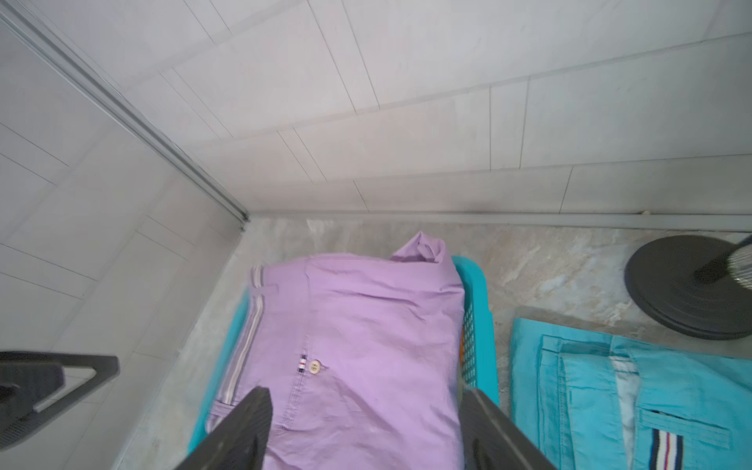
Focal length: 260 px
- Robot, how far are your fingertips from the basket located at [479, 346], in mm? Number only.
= 195
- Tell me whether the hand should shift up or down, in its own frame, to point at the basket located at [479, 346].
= down
